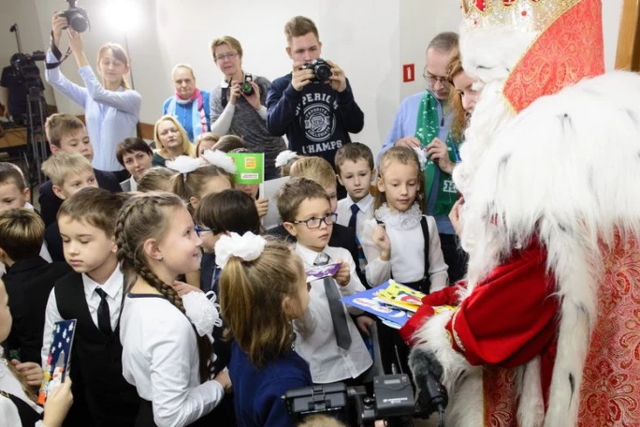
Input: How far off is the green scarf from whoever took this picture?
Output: The distance between the lens and the green scarf is 3.25 m.
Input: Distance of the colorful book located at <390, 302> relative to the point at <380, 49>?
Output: As the crow flies, the point at <380, 49> to the colorful book located at <390, 302> is 2.99 m.
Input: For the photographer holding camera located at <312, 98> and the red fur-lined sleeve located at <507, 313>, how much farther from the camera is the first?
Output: The depth gap between the red fur-lined sleeve located at <507, 313> and the farther photographer holding camera located at <312, 98> is 1.91 m.
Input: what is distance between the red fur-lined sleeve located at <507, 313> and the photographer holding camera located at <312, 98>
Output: Straight-line distance, the red fur-lined sleeve located at <507, 313> to the photographer holding camera located at <312, 98>: 2.29 m.
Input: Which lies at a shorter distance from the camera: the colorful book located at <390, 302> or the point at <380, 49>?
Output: Looking at the colorful book located at <390, 302> and the point at <380, 49>, the camera sits closer to the colorful book located at <390, 302>.
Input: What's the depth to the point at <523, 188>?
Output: The point at <523, 188> has a depth from the camera of 1.65 m.
